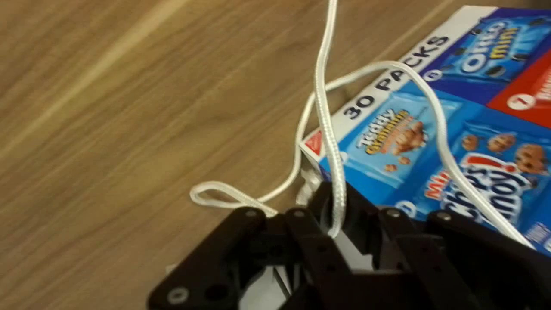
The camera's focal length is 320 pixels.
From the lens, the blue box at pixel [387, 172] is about 0.254 meters away.
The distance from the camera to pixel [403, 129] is 0.271 meters.
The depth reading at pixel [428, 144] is 0.249 meters.
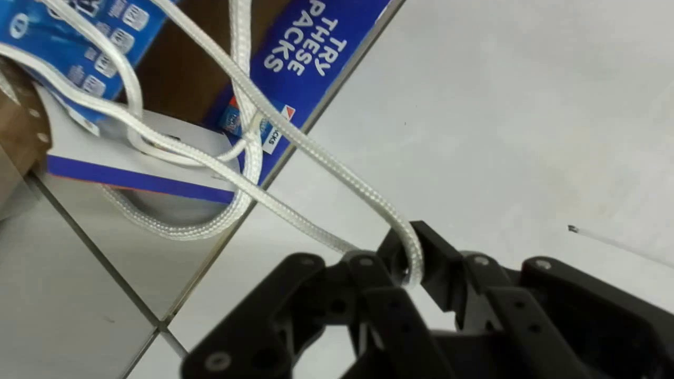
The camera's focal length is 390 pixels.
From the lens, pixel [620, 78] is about 0.276 meters away.
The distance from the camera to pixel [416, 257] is 0.149 meters.
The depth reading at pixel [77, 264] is 0.385 meters.
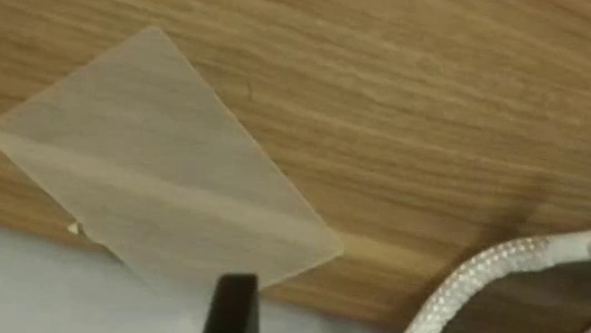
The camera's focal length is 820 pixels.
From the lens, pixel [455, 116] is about 0.319 meters away.
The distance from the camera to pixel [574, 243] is 0.342 meters.
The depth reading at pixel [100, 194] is 0.356 meters.
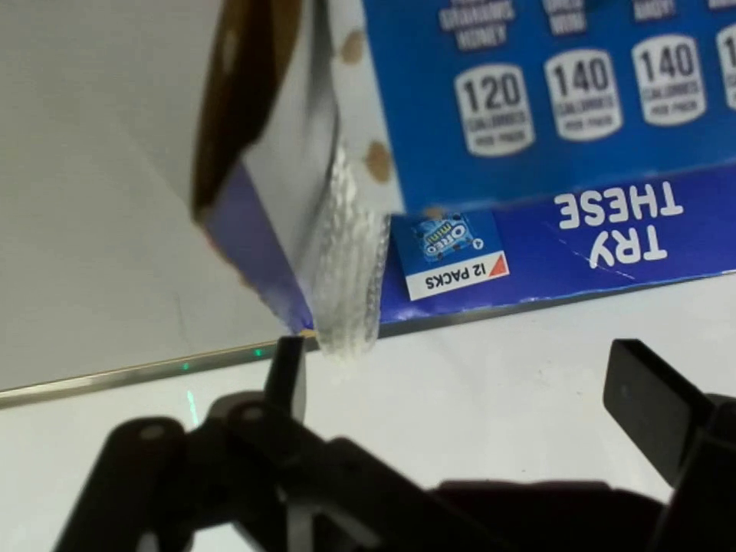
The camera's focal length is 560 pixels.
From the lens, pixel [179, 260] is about 0.264 meters away.
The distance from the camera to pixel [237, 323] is 0.260 meters.
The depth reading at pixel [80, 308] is 0.257 meters.
